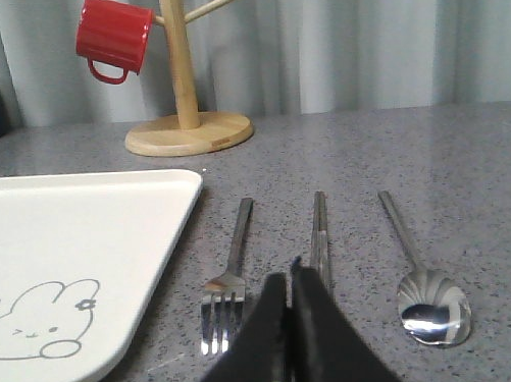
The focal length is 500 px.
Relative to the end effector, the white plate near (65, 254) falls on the left.
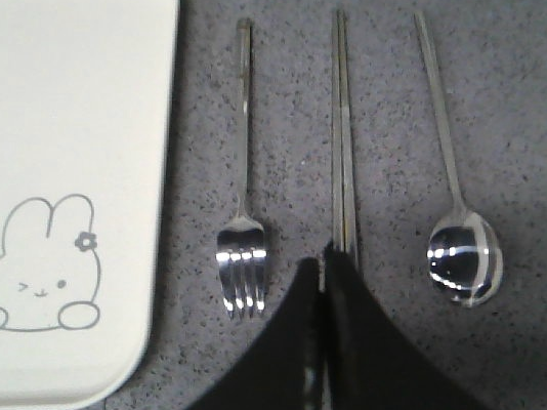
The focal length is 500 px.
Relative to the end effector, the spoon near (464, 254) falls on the right.
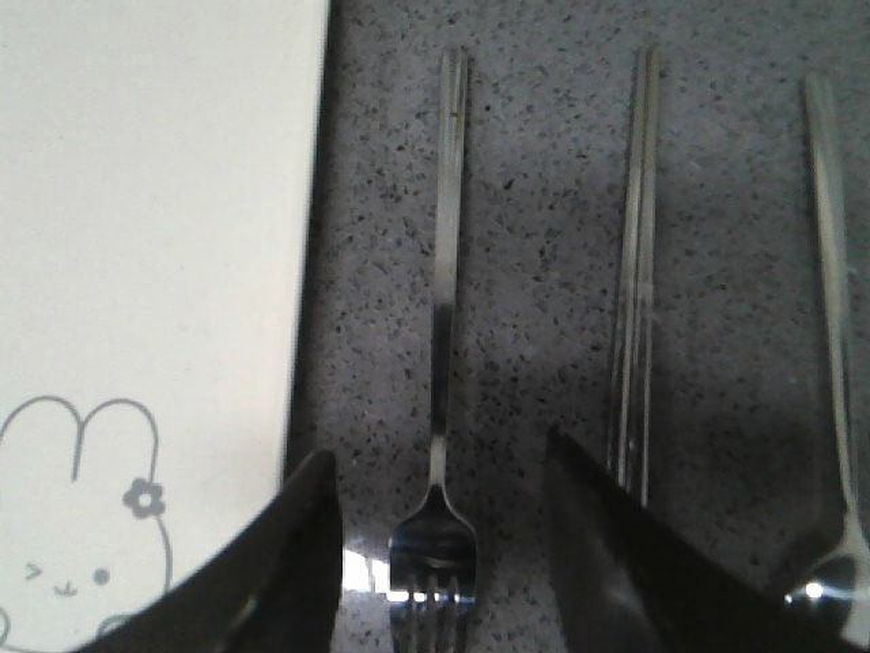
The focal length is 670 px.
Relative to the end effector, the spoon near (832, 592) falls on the right.
